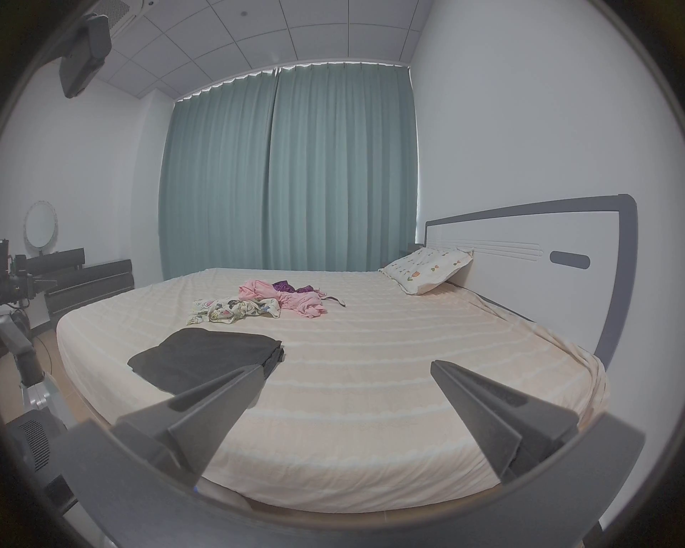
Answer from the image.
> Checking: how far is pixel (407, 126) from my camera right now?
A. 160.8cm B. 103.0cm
A.
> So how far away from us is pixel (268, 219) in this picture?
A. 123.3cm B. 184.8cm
B.
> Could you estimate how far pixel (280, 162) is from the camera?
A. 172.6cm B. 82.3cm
A.
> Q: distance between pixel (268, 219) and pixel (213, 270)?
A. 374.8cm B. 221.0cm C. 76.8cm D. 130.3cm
C.
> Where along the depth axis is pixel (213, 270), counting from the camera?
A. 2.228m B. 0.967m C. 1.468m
C.
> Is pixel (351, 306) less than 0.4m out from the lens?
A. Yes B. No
B.
